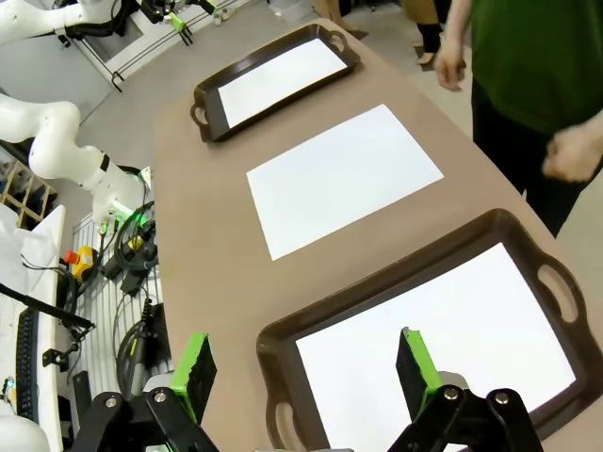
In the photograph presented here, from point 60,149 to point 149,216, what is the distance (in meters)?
0.324

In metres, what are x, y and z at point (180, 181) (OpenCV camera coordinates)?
(-0.273, -0.123, 0.718)

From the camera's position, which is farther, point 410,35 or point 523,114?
point 410,35

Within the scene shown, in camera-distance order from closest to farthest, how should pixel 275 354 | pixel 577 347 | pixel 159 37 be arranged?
pixel 577 347, pixel 275 354, pixel 159 37

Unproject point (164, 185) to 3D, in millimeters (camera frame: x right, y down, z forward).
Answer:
(-320, -118, 735)

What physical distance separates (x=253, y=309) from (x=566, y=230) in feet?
4.504

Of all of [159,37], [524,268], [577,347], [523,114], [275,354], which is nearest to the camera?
[577,347]

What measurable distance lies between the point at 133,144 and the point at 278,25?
1.868m

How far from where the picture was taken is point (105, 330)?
789 mm

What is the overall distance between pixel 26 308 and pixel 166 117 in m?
0.810

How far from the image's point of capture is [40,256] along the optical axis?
98.2cm

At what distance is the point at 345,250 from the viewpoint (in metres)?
0.490

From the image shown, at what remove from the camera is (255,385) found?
1.441 feet

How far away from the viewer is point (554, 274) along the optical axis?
348mm

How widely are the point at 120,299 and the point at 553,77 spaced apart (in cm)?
107.6

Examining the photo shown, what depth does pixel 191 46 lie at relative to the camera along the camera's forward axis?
142.67 inches

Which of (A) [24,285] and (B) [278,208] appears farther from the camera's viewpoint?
(A) [24,285]

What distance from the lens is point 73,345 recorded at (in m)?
0.723

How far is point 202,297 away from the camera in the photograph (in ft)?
1.786

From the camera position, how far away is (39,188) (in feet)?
9.826

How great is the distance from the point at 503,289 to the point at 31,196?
167.09 inches

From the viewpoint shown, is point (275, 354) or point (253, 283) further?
point (253, 283)

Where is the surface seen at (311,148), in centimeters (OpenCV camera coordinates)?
(1.5, -16.3, 61.5)
